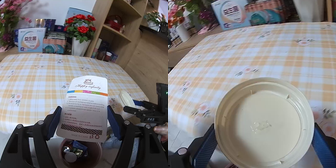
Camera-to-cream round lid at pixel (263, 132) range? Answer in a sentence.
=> I'd say 11.5 centimeters.
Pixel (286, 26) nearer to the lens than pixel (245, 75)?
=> no
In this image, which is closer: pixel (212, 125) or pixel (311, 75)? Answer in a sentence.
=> That would be pixel (212, 125).
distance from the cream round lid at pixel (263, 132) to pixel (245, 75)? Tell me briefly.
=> Around 26.0 centimeters, point to point.
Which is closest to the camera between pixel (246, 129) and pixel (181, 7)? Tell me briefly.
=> Pixel (246, 129), I think.
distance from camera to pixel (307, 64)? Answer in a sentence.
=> It's about 31.8 centimeters away.
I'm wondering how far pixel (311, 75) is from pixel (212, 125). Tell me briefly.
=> About 25.6 centimeters.
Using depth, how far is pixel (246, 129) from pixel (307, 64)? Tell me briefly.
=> Looks like 26.8 centimeters.
